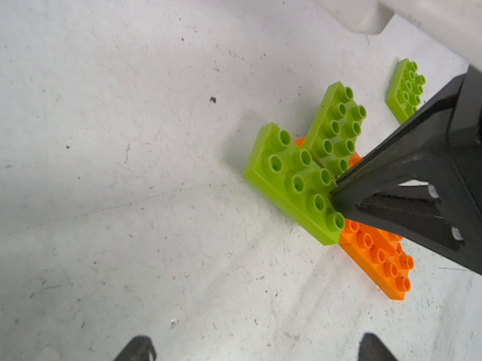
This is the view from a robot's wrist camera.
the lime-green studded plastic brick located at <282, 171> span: 6.3 cm
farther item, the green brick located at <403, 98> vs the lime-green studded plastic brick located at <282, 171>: the green brick
